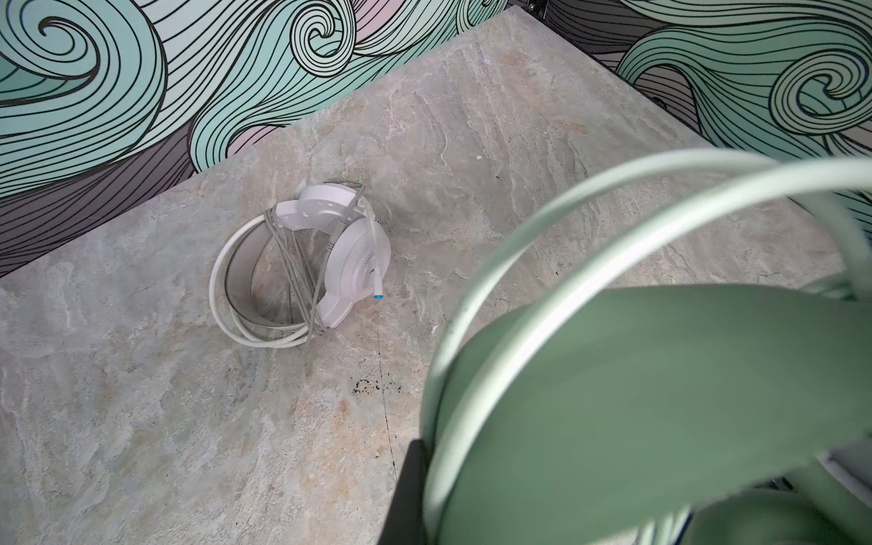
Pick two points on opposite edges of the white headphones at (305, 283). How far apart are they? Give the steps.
True span ≈ 16.5 cm
Opposite edges: (267, 212), (328, 327)
Apparent span = sqrt((328 - 267)^2 + (327 - 212)^2) = 130 px
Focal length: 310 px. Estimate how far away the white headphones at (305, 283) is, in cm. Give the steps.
Distance = focal length * true span / apparent span = 310 * 16.5 / 130 = 39.3 cm
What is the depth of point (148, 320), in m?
0.40
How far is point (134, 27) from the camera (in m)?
0.36
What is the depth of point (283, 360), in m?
0.38
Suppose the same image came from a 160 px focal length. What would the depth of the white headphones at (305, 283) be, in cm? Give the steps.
Distance = focal length * true span / apparent span = 160 * 16.5 / 130 = 20.3 cm
